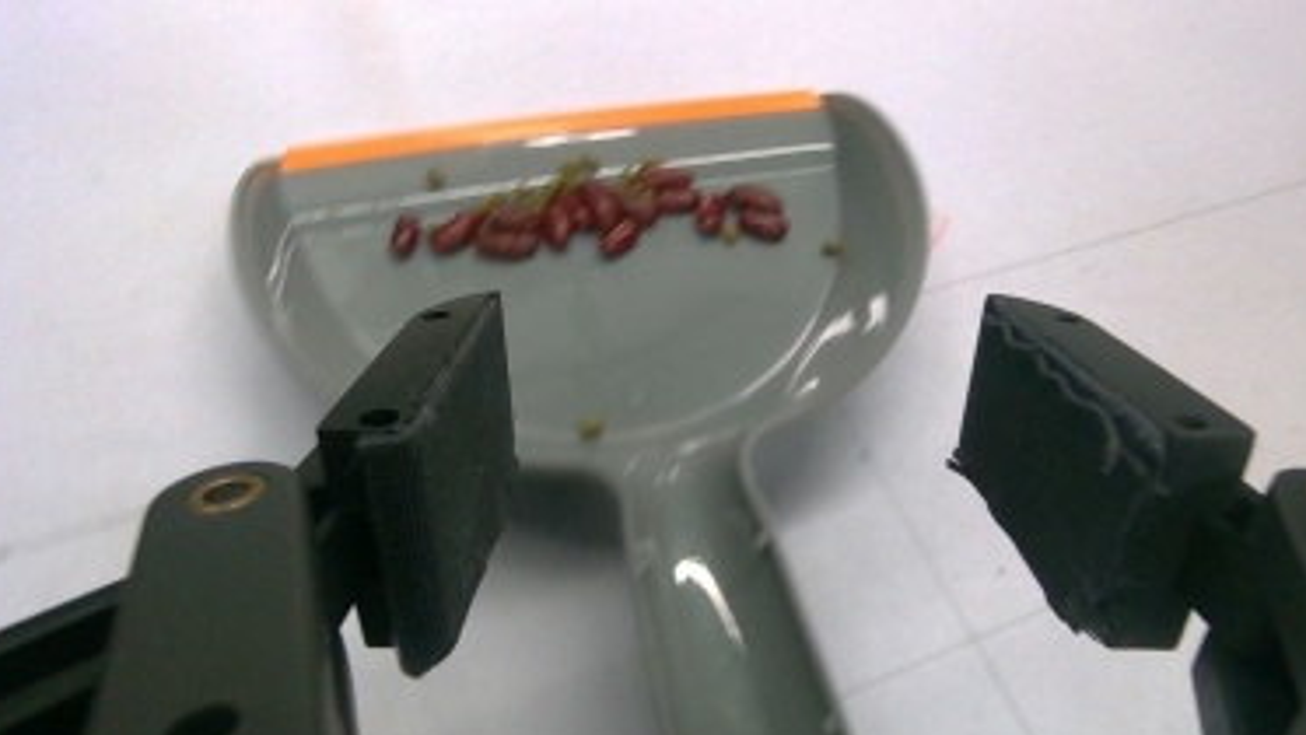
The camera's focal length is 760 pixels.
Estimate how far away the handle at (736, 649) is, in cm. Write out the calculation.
True size ~ 3.3 cm
Edges: (653, 668), (803, 635)
Apparent size = sqrt((803 - 653)**2 + (668 - 635)**2) = 154 px
Depth = focal length * true size / apparent size = 760 * 3.3 / 154 = 16.3 cm
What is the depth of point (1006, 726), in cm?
15.8
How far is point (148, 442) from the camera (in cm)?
18.2
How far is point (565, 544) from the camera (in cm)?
17.5
